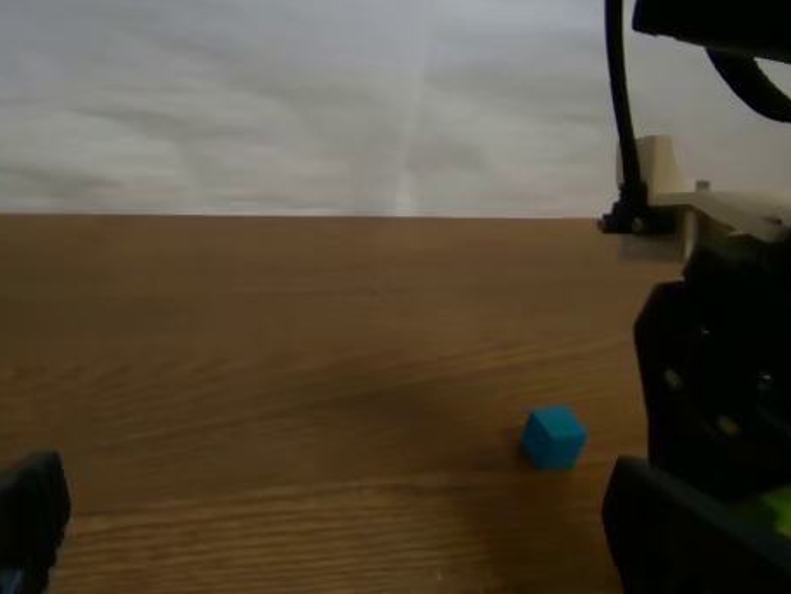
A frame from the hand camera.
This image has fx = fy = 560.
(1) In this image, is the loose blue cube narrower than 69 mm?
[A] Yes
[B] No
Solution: A
